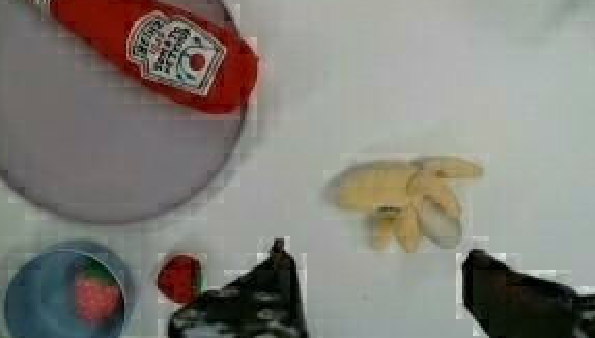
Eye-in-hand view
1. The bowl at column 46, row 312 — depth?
approx. 54.7 cm
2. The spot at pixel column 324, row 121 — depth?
approx. 58.3 cm
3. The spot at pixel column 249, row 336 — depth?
approx. 11.0 cm
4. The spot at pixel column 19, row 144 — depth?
approx. 56.1 cm
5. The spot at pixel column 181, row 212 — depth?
approx. 56.8 cm
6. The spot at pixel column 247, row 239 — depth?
approx. 57.3 cm
